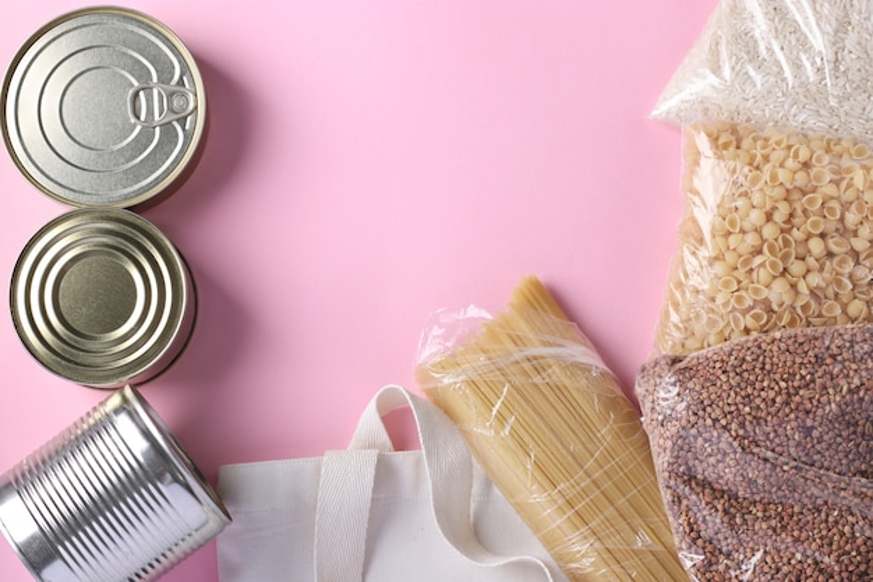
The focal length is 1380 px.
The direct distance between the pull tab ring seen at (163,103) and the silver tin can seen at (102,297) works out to 83 millimetres.
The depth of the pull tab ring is 565 millimetres.
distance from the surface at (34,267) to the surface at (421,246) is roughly 161 millimetres
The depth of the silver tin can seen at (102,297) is 560 millimetres.
